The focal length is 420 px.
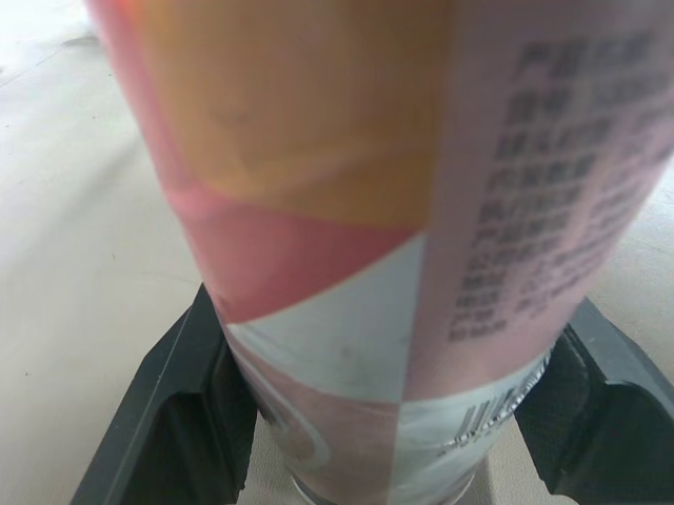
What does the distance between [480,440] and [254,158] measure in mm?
53

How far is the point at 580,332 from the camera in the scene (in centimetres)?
6.1

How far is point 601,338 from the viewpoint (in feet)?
0.200

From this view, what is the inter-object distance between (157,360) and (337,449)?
0.030 metres

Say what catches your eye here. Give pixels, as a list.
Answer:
- tube (379, 242)

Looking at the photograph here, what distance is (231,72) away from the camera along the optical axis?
40 mm

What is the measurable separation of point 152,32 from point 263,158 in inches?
0.64

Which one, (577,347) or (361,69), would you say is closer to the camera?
(361,69)

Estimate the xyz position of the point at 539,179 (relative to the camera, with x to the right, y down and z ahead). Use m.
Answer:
(0.021, -0.008, 0.044)

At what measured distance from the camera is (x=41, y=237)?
14.2 centimetres

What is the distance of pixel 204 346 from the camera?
0.062 meters

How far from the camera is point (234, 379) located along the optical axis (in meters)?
0.063

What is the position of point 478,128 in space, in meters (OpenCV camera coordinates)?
(0.013, -0.012, 0.040)

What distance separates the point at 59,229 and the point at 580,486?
16.5cm

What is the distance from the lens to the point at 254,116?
4.1 cm

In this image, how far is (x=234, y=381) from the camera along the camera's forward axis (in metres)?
0.063
